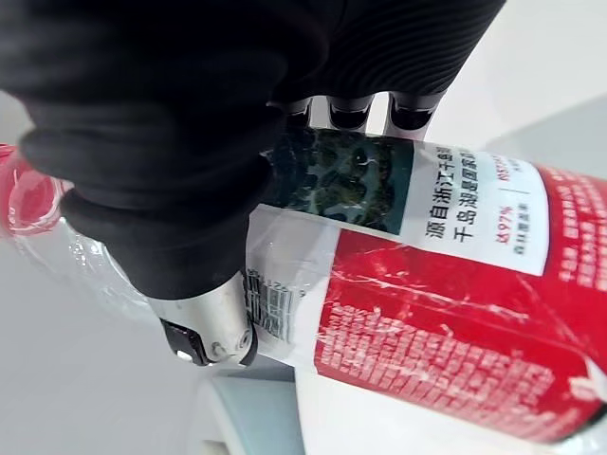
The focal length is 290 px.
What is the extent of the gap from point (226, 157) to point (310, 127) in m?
0.053

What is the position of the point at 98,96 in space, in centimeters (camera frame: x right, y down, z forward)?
(-2.7, -1.9, 3.9)

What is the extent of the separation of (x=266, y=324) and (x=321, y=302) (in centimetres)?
2.1

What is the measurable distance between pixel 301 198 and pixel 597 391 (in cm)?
8.6

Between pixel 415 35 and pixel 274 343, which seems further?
pixel 274 343

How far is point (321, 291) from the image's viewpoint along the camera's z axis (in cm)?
7.7

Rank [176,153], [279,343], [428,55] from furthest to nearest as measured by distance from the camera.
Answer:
1. [279,343]
2. [428,55]
3. [176,153]

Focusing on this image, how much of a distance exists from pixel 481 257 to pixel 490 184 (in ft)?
0.068

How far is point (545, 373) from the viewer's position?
0.221 feet

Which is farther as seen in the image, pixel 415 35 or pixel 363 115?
pixel 363 115

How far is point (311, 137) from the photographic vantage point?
8.9cm

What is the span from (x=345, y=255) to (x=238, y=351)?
0.043 m

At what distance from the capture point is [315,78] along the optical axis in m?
0.071

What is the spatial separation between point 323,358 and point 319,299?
0.022 meters

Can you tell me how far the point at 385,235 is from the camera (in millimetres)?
76

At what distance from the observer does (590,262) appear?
69mm

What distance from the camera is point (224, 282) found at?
2.64 inches

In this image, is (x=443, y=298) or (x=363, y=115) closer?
(x=443, y=298)

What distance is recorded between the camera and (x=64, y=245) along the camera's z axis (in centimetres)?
11.1

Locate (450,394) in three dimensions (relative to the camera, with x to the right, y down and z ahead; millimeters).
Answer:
(42, 42, 77)

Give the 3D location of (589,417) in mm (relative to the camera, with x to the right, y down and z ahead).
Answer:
(72, 44, 68)

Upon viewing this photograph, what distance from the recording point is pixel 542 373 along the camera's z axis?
0.222 ft

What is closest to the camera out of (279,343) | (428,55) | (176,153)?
(176,153)
